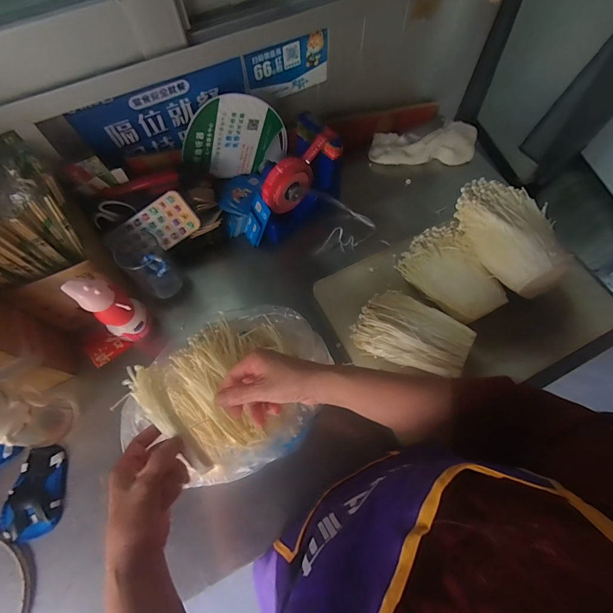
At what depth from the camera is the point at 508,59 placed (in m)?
1.32

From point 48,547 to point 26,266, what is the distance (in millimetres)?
394

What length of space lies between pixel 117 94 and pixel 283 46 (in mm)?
267

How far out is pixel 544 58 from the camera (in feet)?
3.96

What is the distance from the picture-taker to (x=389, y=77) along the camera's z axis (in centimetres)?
68.1

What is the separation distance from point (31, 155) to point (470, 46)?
2.558ft

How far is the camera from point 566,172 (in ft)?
4.06

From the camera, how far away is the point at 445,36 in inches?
25.40

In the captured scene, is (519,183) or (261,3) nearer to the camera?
(261,3)

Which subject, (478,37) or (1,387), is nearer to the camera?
(1,387)

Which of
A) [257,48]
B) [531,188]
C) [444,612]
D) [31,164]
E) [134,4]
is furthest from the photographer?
[531,188]

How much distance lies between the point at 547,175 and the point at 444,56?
0.91 meters

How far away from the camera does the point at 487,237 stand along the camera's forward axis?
0.50 m

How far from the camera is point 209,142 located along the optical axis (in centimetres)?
59.2

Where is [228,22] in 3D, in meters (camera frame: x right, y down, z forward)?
(-0.111, -0.403, 0.490)

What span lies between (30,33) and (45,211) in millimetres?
206

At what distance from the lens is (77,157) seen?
0.54 metres

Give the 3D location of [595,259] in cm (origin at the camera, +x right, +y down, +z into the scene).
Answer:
(110.2, -18.1, 131.5)

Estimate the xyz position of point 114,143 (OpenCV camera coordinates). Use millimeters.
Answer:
(-308, -262, 554)

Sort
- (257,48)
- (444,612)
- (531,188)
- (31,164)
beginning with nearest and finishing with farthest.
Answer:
(444,612), (31,164), (257,48), (531,188)

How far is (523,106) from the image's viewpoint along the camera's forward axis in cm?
131.5

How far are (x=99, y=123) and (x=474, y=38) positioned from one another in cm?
69.0

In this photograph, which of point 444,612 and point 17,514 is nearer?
point 444,612
